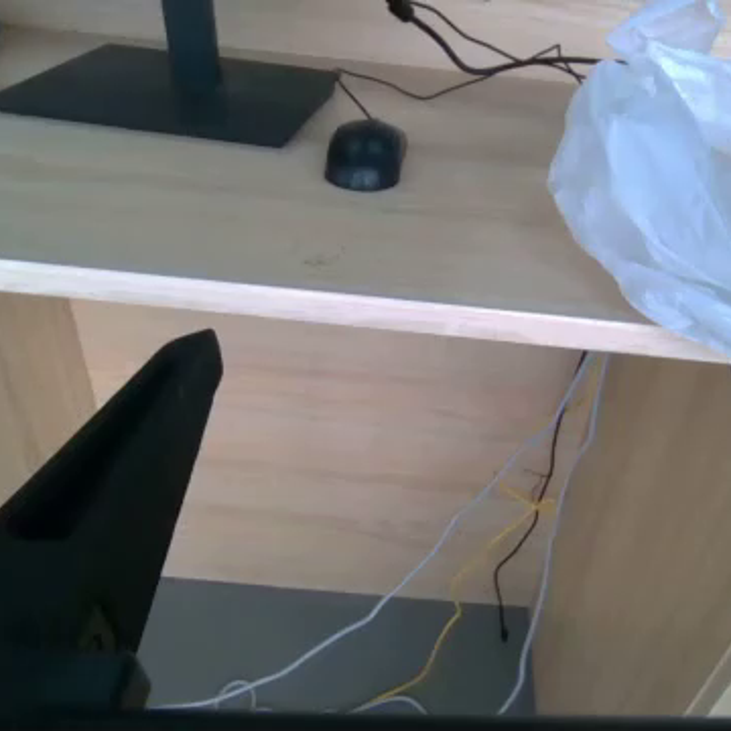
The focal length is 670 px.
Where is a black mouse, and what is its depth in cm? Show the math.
Location: (364, 151)
Opposite edges: (327, 156), (403, 156)
Apparent span = 403 - 327 = 76 px
True span ~ 4.7 cm
Distance from the camera = focal length * true span / apparent span = 670 * 4.7 / 76 = 41.4 cm
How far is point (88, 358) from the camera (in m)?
0.90
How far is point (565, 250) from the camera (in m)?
0.38
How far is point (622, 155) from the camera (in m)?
0.31
